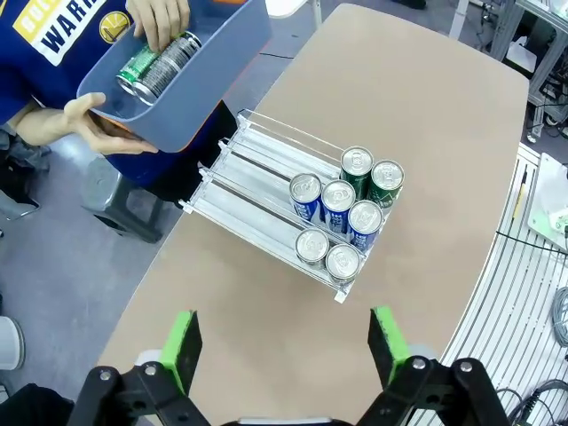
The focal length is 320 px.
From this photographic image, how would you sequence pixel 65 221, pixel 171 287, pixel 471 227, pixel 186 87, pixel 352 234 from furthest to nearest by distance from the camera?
pixel 65 221
pixel 171 287
pixel 471 227
pixel 352 234
pixel 186 87

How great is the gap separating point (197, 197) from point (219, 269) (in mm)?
163

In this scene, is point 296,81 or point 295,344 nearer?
point 295,344

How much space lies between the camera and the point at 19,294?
1.67m

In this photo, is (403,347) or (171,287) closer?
(403,347)

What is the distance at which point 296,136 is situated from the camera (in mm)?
677

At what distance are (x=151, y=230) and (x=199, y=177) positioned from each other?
87.2cm

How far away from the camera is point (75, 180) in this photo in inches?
73.50

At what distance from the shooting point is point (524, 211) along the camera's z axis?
67.4 cm

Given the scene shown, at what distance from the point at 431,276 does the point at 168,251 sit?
53.4 centimetres

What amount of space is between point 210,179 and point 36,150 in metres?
2.10

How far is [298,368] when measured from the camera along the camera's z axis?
54.0cm

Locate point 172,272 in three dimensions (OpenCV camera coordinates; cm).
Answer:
(-23.6, 12.0, 63.0)

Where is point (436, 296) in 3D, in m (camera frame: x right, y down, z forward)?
(0.281, 0.152, 0.538)

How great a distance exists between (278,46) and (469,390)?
226.6cm

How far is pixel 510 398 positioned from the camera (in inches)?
21.36

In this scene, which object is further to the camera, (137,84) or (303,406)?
(303,406)

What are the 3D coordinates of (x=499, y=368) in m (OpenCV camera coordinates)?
(0.508, 0.365, 0.576)

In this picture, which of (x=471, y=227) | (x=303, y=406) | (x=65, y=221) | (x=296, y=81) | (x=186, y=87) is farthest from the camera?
(x=65, y=221)

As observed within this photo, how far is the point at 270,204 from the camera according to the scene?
0.64 m

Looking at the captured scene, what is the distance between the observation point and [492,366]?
1.910ft

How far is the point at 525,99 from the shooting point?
0.62 m

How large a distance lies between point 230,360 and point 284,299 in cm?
16.0
